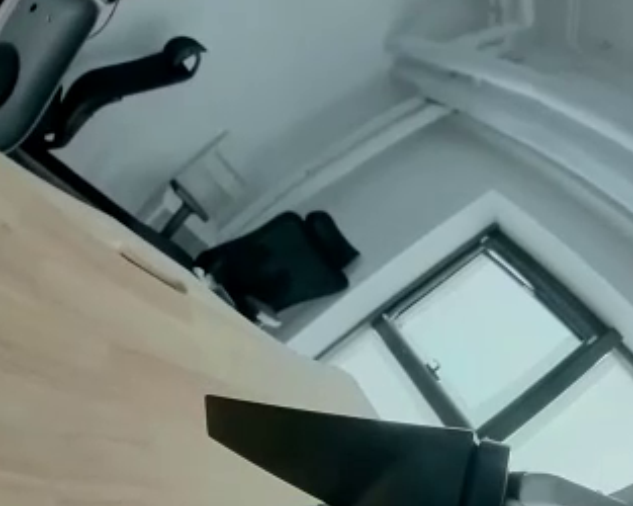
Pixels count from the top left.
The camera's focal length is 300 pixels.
So which is further, point (334, 387) or point (332, 160)?
Point (332, 160)

What's the camera-distance offset of point (334, 294) beyond point (518, 440)?
0.55 meters

Find which of point (346, 104) and point (375, 336) lies farther from the camera.
Point (346, 104)

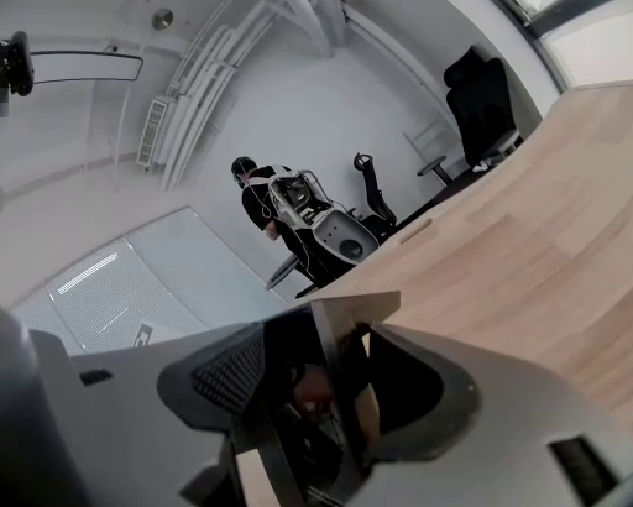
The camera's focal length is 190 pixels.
So which is further, point (373, 160) or point (453, 88)?
Point (373, 160)

What's the camera-distance offset of point (176, 226) beyond point (194, 88)?
0.80 meters

Find which of point (240, 134) and point (219, 181) lies farther from the camera.
Point (219, 181)

